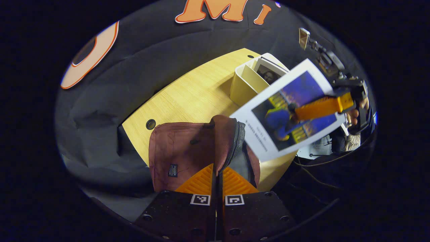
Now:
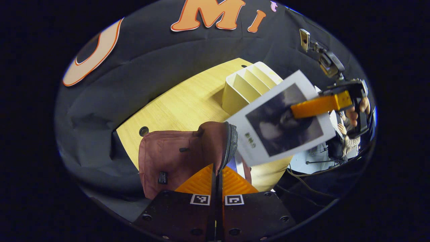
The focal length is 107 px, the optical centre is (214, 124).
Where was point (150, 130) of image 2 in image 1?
[158, 122]
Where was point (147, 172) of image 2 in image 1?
[157, 165]
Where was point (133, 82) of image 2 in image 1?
[137, 76]
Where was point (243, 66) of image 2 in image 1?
[249, 56]
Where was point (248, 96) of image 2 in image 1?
[256, 87]
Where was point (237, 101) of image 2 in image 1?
[245, 91]
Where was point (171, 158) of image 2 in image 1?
[181, 150]
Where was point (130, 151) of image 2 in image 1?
[137, 145]
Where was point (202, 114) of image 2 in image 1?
[210, 104]
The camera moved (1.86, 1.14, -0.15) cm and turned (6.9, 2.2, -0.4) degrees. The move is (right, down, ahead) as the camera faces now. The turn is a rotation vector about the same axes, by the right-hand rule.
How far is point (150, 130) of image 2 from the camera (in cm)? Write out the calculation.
In image 1: (158, 122)
Lens distortion: too large to triangulate
Estimated depth ≈ 42.5 cm
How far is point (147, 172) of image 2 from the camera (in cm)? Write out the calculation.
In image 1: (157, 165)
Lens distortion: too large to triangulate
Estimated depth ≈ 26.9 cm
